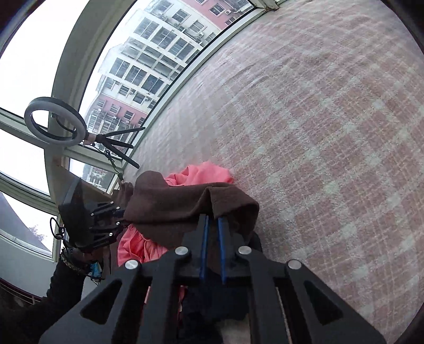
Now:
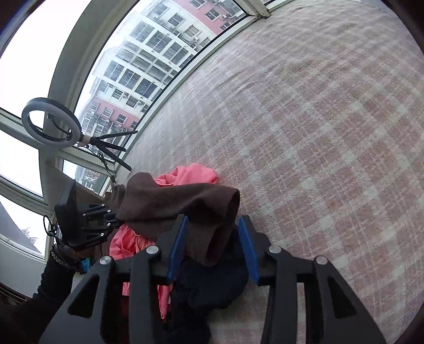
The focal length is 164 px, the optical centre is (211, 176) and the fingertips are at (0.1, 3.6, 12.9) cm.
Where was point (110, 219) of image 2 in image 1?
[119, 217]
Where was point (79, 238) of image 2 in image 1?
[86, 238]
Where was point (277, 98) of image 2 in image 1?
[295, 93]
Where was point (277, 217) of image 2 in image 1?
[298, 223]
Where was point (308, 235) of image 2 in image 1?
[329, 244]
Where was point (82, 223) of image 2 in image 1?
[90, 222]
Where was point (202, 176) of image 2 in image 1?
[215, 176]
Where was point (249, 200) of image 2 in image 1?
[268, 205]
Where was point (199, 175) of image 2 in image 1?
[213, 175]
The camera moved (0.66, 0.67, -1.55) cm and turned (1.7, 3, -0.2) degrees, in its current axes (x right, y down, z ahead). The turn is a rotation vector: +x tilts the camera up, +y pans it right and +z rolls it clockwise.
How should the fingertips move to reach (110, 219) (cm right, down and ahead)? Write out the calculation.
Match in image 1: (119, 217)
Lens distortion: too large to triangulate
Depth by eye ≈ 25.6 cm
Right of the camera ≈ -18.9 cm
Down from the camera ≈ 8.0 cm
From the fingertips = (right, down, depth) − fingertips = (-18.9, 8.0, 25.6) − (0.1, 3.6, 12.9) = (-19.0, 4.4, 12.7) cm
Is that point where the fingertips would close? no
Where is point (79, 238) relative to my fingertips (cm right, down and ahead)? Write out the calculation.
Match in image 1: (86, 238)
Lens distortion: too large to triangulate
Depth by eye ≈ 20.4 cm
Right of the camera ≈ -23.7 cm
Down from the camera ≈ 11.0 cm
From the fingertips = (right, down, depth) − fingertips = (-23.7, 11.0, 20.4) − (0.1, 3.6, 12.9) = (-23.8, 7.4, 7.5) cm
Is that point where the fingertips would close? no
